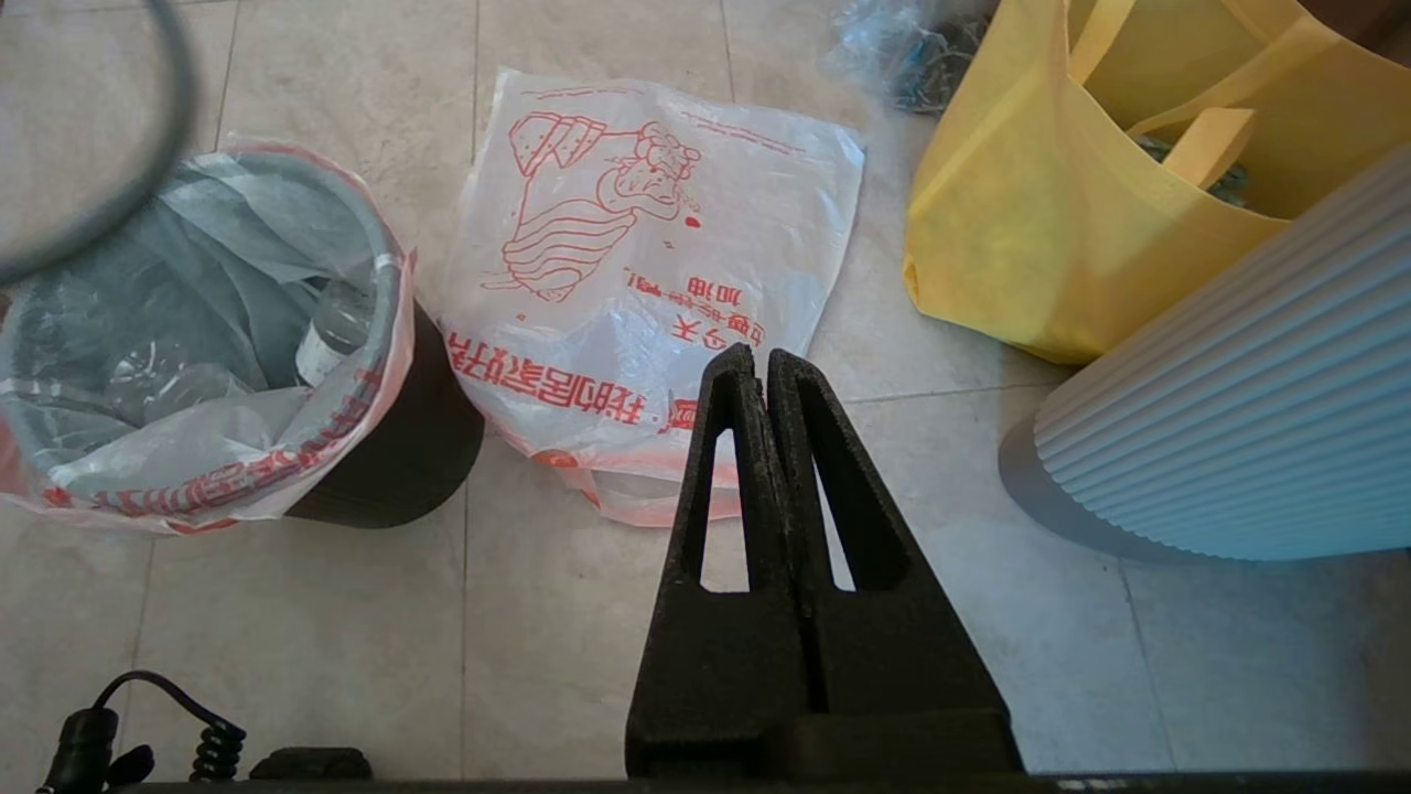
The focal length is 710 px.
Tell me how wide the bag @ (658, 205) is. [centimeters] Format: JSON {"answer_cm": 35.5}
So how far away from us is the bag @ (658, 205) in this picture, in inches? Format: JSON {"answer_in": 25.1}
